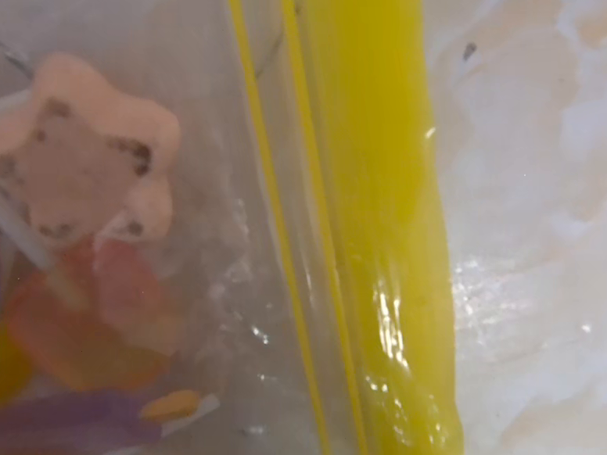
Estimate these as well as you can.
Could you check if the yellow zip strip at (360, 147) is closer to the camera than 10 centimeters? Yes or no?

yes

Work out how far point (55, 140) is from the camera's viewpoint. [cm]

8.0 centimeters, roughly.

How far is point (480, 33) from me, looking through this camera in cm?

Looks like 8.1 centimeters.

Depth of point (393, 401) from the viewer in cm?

9.6 centimeters or so.

